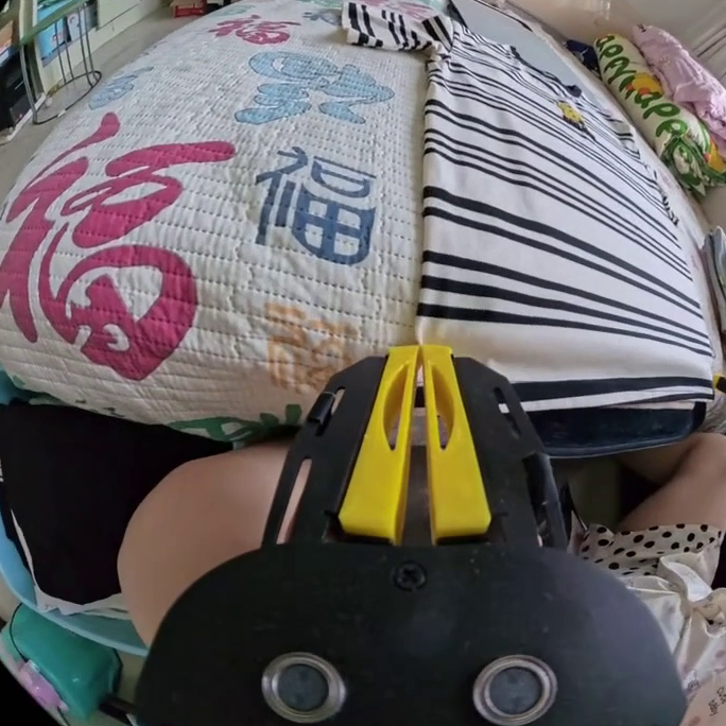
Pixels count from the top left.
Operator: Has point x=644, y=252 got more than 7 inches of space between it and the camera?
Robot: yes
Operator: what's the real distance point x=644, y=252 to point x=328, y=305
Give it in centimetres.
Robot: ~49.1 centimetres
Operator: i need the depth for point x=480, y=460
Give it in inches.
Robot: ~2.8 inches
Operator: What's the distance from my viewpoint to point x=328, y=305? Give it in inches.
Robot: ~7.8 inches
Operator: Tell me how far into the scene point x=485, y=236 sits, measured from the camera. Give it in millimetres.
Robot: ~227 millimetres
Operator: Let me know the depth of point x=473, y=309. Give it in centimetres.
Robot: ~20.8 centimetres
